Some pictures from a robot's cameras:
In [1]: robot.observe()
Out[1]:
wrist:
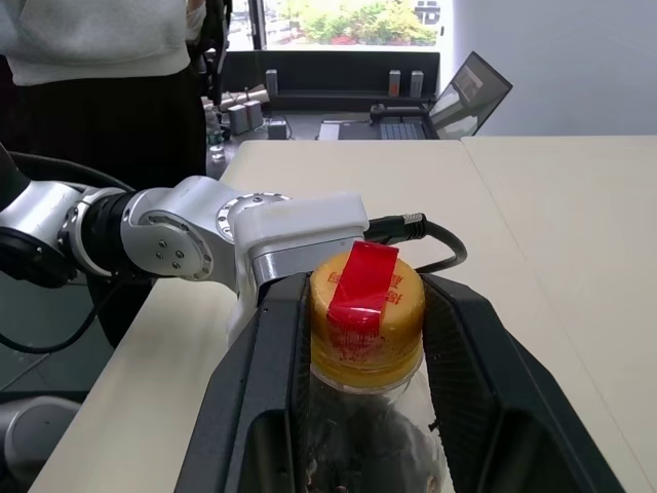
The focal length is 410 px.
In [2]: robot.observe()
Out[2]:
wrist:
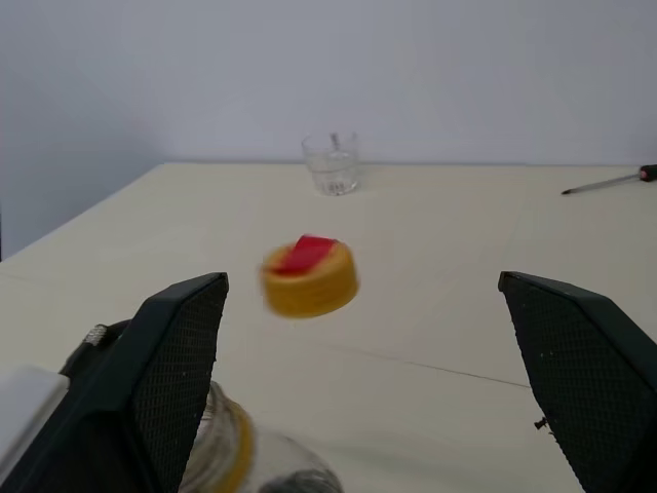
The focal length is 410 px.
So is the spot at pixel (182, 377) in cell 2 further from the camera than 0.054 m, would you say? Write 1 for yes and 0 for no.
1
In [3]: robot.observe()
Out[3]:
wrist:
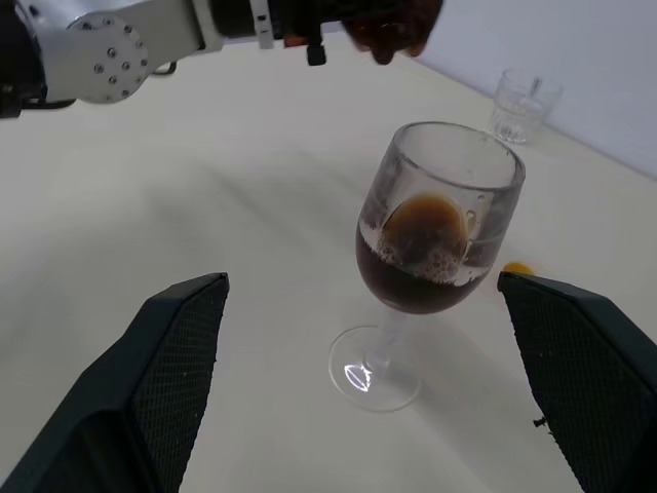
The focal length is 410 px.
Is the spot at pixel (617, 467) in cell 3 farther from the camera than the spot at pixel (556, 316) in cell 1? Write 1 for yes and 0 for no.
0
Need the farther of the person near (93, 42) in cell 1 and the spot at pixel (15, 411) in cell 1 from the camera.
person near (93, 42) in cell 1
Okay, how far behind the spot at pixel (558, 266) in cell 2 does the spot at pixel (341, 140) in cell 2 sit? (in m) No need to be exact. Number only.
0.21
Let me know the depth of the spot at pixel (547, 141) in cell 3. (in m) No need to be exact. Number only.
0.59
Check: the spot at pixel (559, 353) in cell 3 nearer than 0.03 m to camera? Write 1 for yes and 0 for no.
0
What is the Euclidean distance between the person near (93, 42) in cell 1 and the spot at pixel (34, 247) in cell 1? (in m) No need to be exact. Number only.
0.58
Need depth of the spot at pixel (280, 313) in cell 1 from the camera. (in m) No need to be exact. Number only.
0.07
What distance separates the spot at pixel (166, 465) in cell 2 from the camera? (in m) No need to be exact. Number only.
0.07
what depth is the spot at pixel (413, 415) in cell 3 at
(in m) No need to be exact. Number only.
0.27
